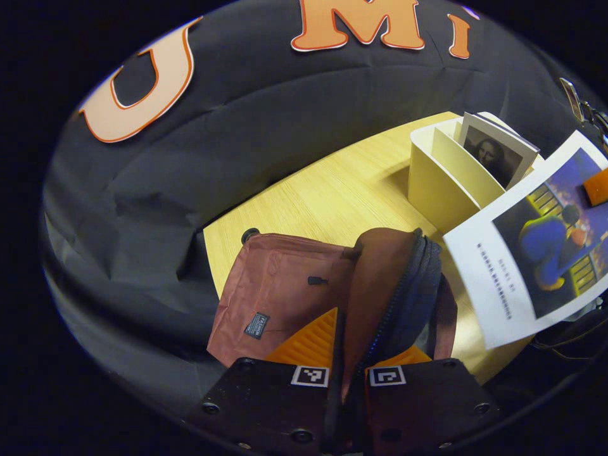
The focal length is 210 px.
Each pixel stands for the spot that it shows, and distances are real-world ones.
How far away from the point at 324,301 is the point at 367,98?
554mm

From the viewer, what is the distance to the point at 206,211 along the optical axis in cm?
54.9

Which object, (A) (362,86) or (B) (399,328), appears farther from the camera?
(A) (362,86)

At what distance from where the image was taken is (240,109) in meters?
0.335

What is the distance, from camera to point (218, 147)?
0.394 m

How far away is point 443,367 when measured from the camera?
0.164 feet

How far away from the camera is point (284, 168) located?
55.1cm

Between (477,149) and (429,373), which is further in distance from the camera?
(477,149)

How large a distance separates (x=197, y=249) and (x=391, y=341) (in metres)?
0.635

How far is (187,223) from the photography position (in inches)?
21.39

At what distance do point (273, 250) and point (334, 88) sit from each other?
16.77 inches

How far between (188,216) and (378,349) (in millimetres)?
589

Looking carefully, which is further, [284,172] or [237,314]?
[284,172]

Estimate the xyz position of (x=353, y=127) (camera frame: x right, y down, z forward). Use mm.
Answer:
(129, -335, 512)

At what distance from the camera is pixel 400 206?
43.8 cm

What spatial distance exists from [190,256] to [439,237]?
0.673m

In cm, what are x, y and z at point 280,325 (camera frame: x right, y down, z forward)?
(-4.4, 17.5, 28.8)

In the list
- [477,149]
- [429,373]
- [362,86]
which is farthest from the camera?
[362,86]

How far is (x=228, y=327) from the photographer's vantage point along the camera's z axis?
29.7 cm

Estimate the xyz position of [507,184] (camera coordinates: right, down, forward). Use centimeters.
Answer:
(37.0, -10.0, 22.3)

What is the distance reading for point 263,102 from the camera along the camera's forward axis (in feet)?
1.119

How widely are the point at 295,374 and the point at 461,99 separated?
1082 millimetres

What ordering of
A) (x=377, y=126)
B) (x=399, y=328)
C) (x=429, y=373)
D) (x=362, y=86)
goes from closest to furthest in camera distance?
(x=429, y=373) → (x=399, y=328) → (x=362, y=86) → (x=377, y=126)
